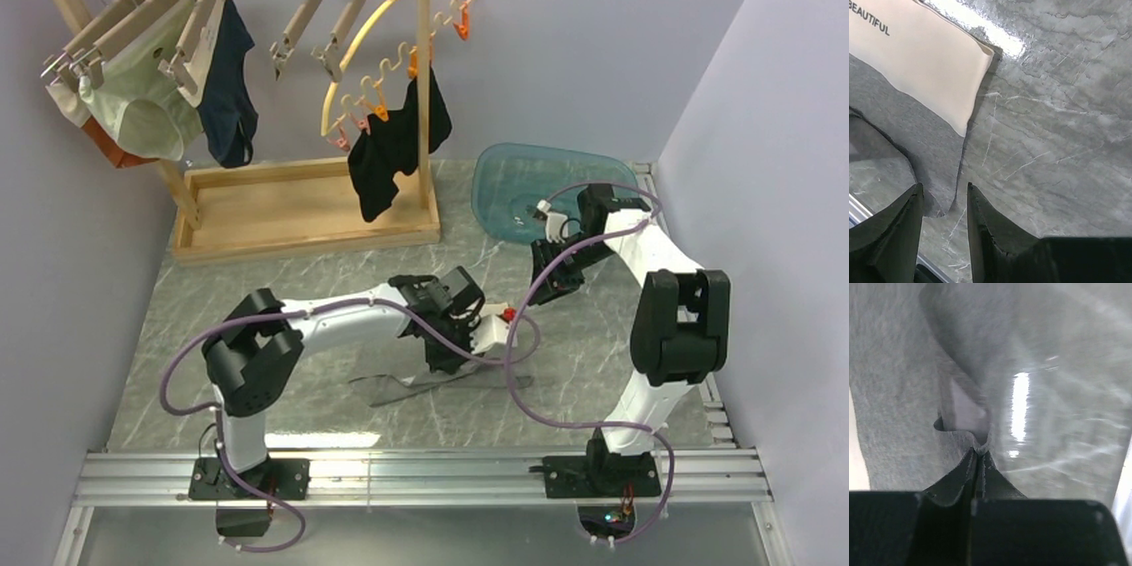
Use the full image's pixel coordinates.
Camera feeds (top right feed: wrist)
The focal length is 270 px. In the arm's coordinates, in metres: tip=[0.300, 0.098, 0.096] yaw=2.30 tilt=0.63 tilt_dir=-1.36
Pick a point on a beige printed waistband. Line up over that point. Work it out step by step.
Beige printed waistband: pixel (914, 51)
Going straight down, the gripper lands at: (1007, 129)
Error right in the picture ~ -0.085 m
Error up in the picture ~ 0.049 m
Picture right, in the arm's axes = (cos(yaw), sin(yaw)) = (cos(2.30), sin(2.30)) = (-0.666, 0.746)
Picture up, in the arm's axes = (-sin(yaw), cos(yaw)) = (-0.746, -0.666)
Move = error right * picture right + error up * picture up = -0.085 * (-0.666, 0.746) + 0.049 * (-0.746, -0.666) = (0.020, -0.096) m
New position = tip + move = (0.300, 0.098) + (0.020, -0.096) = (0.320, 0.002) m
Length of the move = sqrt(0.020**2 + (-0.096)**2) = 0.098 m
Lined up before the move (within 0.02 m)? 0.098 >= 0.02, so no
